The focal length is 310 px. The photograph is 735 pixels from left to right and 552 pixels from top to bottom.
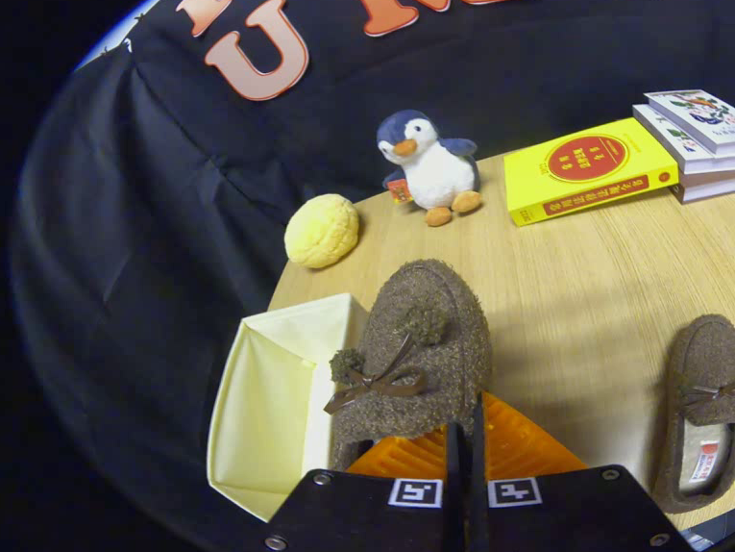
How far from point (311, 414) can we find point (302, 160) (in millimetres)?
766

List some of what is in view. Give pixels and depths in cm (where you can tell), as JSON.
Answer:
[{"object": "round yellow bun-like toy", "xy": [321, 231], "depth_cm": 59.1}, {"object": "open cream storage box", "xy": [266, 399], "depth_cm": 37.9}, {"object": "yellow book", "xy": [588, 168], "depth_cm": 34.3}, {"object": "wooden table", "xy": [612, 293], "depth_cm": 27.8}, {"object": "brown fuzzy shoe", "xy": [420, 332]}, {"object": "plush penguin", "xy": [429, 163], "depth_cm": 47.9}]

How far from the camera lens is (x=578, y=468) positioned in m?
0.063

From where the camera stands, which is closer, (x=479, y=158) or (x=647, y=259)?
(x=647, y=259)

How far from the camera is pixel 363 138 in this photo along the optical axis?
73.3 centimetres

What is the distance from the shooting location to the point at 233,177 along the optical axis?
943mm

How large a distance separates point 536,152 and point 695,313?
1.289ft

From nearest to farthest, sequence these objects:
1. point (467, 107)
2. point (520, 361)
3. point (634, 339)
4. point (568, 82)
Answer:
point (634, 339) < point (520, 361) < point (568, 82) < point (467, 107)

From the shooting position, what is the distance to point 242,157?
2.968 feet

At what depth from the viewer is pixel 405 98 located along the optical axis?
592 millimetres

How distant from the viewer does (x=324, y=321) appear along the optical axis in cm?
33.5

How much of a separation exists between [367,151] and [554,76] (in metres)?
0.499

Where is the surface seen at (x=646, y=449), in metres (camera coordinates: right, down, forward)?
(0.238, 0.199, 0.163)

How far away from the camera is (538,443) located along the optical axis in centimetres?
8.2

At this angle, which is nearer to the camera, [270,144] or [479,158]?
[479,158]

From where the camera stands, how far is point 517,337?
32.9 centimetres

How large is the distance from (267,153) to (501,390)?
3.072ft

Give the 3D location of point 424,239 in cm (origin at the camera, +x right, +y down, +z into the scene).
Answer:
(9.6, -7.1, 53.1)
